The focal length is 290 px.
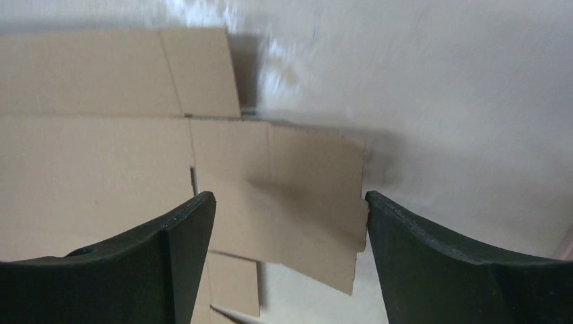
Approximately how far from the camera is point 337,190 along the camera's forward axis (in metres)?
0.152

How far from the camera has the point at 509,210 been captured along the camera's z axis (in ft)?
0.522

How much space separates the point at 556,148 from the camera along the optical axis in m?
0.146

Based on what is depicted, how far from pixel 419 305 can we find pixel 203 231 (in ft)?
0.296

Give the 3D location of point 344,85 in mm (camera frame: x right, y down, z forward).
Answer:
(28, -43, 154)

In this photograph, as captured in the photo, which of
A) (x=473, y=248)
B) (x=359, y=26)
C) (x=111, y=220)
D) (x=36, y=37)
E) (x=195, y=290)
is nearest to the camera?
(x=473, y=248)

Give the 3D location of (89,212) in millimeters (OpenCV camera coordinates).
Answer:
(-146, 33, 210)

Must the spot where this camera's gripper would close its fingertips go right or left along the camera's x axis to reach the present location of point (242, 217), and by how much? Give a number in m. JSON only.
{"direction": "left", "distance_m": 0.030}

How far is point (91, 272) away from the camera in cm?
5.8

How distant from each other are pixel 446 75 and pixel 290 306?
175 mm

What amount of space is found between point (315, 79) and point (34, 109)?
7.27 inches

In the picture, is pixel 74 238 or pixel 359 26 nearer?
pixel 359 26

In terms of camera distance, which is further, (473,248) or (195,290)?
(195,290)

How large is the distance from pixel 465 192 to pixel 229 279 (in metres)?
0.160

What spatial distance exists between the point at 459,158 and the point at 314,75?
3.52 inches

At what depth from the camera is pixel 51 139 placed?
7.75 inches

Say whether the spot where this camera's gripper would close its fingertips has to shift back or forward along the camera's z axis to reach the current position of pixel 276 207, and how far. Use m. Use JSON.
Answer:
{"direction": "forward", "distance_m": 0.024}

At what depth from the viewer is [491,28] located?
0.135 meters

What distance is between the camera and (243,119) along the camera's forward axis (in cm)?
17.0

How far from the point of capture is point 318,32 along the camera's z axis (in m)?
0.149

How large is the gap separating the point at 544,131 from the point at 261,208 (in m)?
0.155

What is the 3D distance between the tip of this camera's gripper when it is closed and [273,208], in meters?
0.028

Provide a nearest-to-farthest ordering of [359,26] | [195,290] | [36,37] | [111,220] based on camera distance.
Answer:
[195,290] → [359,26] → [36,37] → [111,220]

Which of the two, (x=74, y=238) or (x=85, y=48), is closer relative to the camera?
(x=85, y=48)

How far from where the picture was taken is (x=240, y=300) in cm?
20.8

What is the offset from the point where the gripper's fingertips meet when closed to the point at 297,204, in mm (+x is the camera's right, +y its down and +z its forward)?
(5, 6, 16)

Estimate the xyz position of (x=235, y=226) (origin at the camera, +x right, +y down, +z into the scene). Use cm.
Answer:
(-3.6, 3.8, 18.8)
